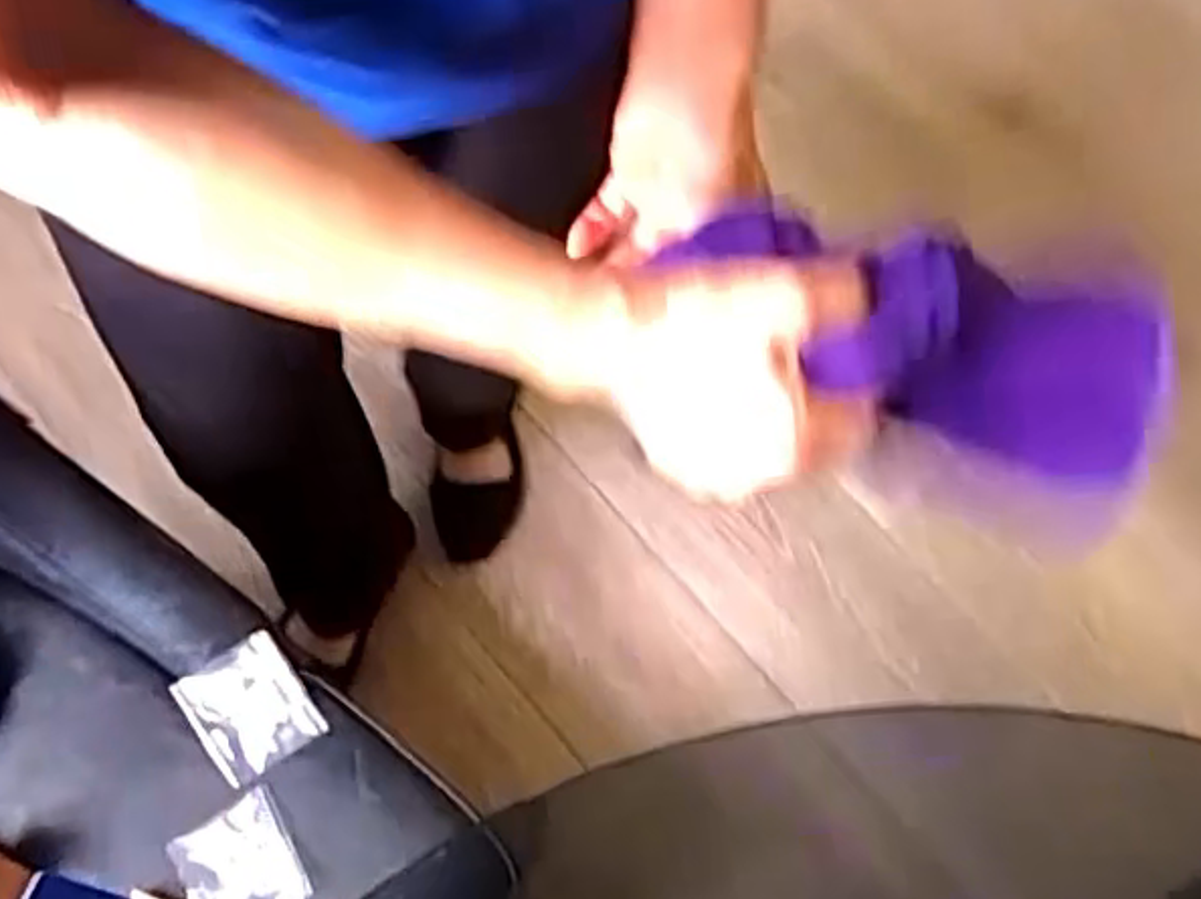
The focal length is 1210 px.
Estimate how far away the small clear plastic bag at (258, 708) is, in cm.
71.3
